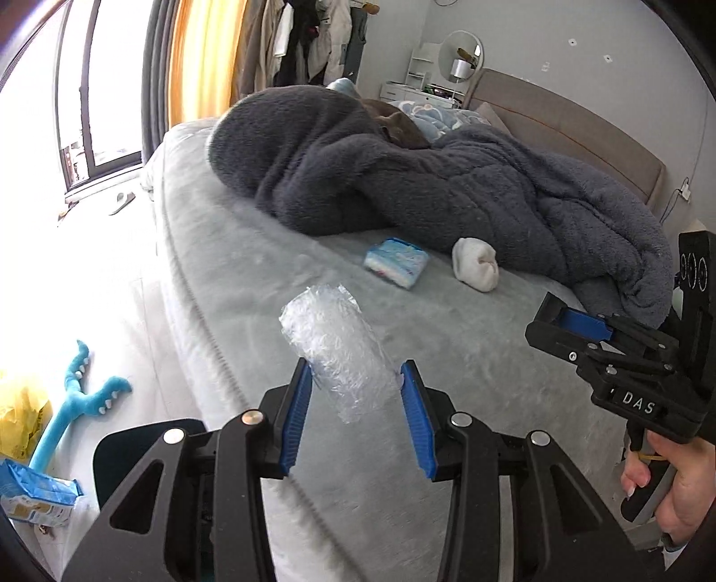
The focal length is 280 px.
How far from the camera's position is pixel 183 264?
0.861 ft

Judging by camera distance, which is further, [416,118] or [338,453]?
[416,118]

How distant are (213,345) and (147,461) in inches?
6.29

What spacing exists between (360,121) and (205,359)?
0.347 m

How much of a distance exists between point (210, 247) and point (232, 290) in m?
0.083

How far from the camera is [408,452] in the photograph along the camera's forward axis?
0.151m

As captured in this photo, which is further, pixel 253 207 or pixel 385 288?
pixel 253 207

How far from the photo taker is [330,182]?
0.271 m

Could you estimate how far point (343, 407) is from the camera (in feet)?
0.355

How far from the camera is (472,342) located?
0.236 metres

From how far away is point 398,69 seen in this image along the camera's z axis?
6.115 feet

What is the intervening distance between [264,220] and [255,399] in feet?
0.743

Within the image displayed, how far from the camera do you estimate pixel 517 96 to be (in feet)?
4.281

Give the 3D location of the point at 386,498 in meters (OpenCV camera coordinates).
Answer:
(0.018, 0.119, 0.129)

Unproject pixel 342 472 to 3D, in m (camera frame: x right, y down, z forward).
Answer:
(-0.008, 0.104, 0.140)

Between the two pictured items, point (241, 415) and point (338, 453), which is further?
point (338, 453)

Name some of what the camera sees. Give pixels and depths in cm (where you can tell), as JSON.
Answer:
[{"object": "blue packet", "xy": [38, 493]}, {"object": "bed", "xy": [269, 287], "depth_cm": 23.9}, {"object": "teal plush toy", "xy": [76, 403]}]

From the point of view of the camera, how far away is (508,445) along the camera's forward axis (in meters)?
0.070
